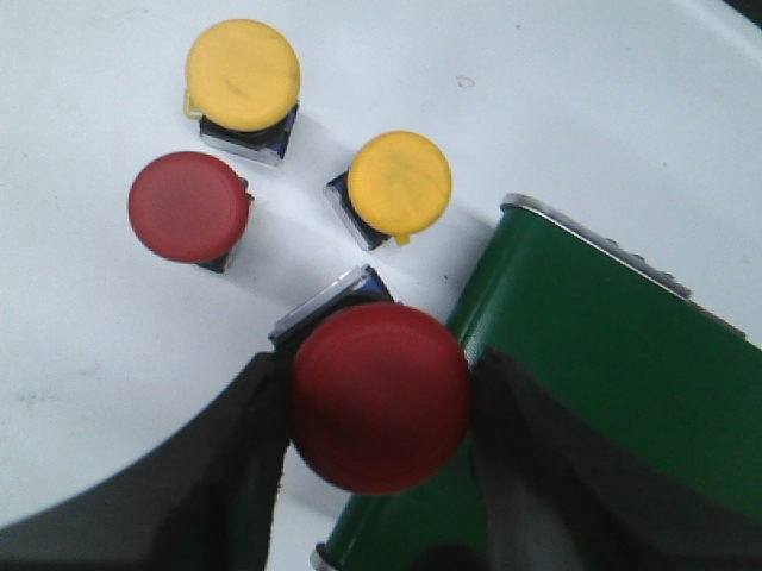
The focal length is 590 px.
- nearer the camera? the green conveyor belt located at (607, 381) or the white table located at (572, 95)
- the green conveyor belt
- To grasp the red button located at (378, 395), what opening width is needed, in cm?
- 3.4 cm
